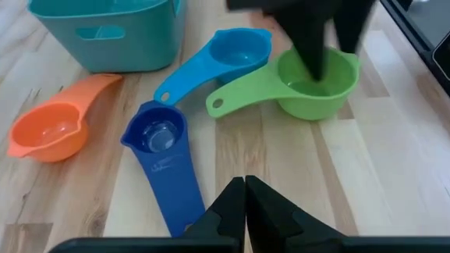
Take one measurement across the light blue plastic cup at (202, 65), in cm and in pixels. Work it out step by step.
Actual size ≈ 12.5 cm
Opposite edges: (161, 85), (271, 34)
Size in pixels = √((271 - 161)² + (85 - 34)²) = 121 px
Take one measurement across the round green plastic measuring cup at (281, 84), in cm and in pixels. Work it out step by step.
Actual size ≈ 11.1 cm
Opposite edges: (226, 84), (356, 84)
Size in pixels = 356 - 226 = 130 px
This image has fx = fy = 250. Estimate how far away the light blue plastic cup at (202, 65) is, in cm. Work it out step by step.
Depth = focal length · actual size / size in pixels = 250 · 12.5 / 121 = 25.8 cm
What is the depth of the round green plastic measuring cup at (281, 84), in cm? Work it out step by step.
Depth = focal length · actual size / size in pixels = 250 · 11.1 / 130 = 21.3 cm
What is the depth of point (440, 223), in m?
0.181
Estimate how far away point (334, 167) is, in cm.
21.2
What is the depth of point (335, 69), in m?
0.241
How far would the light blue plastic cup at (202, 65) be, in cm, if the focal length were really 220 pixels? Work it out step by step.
Depth = focal length · actual size / size in pixels = 220 · 12.5 / 121 = 22.7 cm
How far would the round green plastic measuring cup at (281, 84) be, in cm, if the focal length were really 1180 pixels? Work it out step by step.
Depth = focal length · actual size / size in pixels = 1180 · 11.1 / 130 = 100.8 cm
